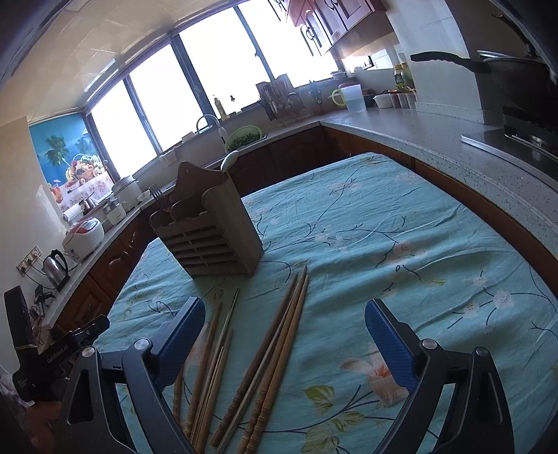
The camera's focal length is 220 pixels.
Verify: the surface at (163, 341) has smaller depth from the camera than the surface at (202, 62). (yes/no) Yes.
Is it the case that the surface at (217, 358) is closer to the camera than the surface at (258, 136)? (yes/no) Yes.
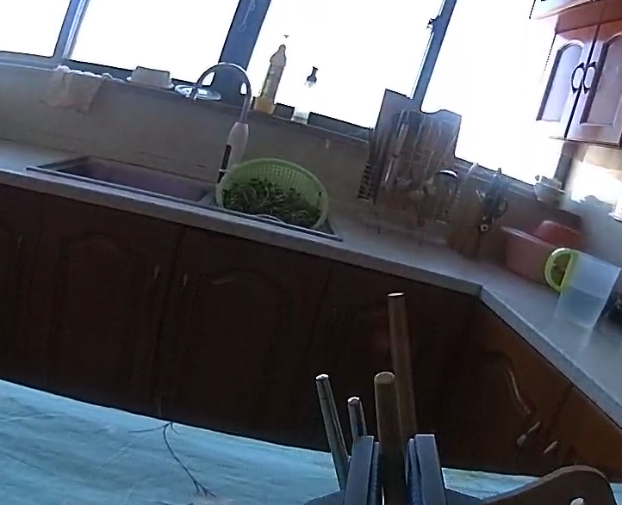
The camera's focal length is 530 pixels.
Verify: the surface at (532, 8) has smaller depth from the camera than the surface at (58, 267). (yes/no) No.
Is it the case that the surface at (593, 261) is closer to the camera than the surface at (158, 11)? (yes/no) Yes.
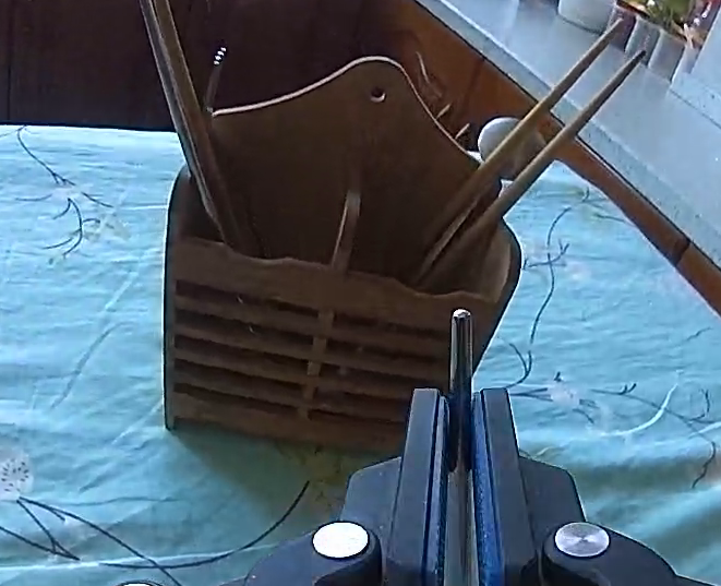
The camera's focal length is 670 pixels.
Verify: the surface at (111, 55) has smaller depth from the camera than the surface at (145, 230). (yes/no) No.
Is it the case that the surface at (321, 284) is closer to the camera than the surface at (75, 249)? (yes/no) Yes.
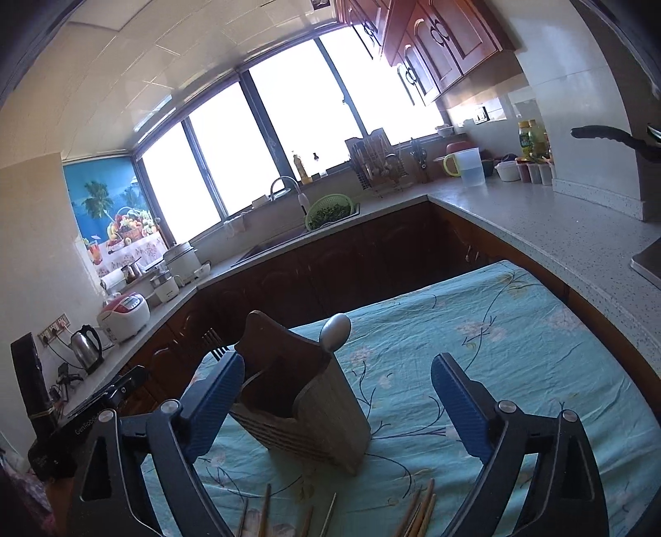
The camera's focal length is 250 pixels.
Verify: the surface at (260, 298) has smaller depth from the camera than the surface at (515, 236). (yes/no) No.
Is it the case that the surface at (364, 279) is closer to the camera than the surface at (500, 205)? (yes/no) No.
